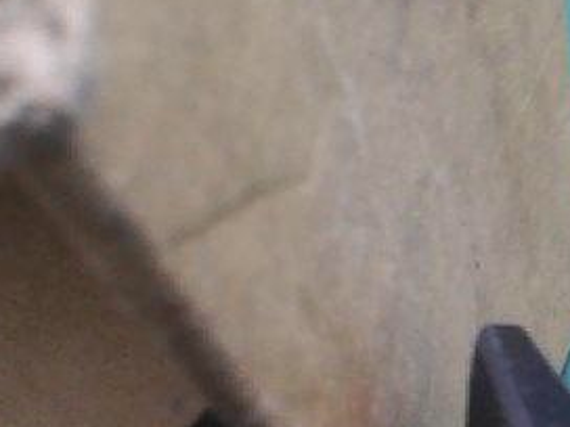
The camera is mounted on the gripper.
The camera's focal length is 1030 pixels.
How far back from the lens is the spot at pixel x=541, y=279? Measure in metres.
Approx. 0.170 meters.

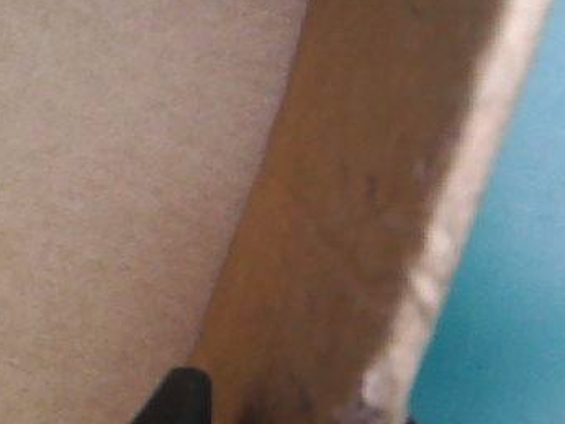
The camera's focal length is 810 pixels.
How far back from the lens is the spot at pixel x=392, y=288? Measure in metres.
Approx. 0.078 meters.

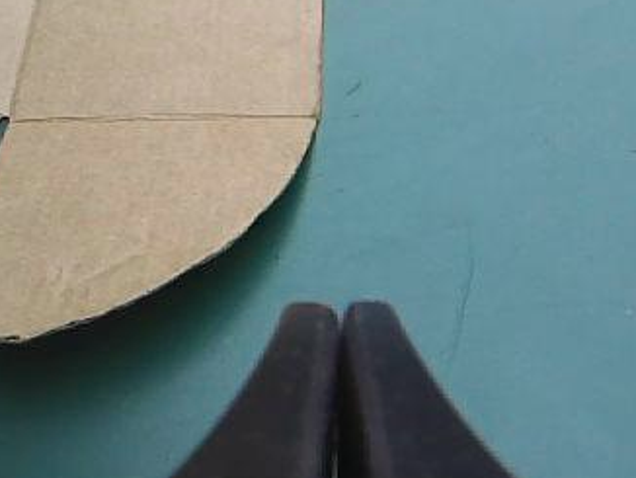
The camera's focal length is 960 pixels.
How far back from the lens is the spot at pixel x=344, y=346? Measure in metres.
Approx. 0.107 meters.

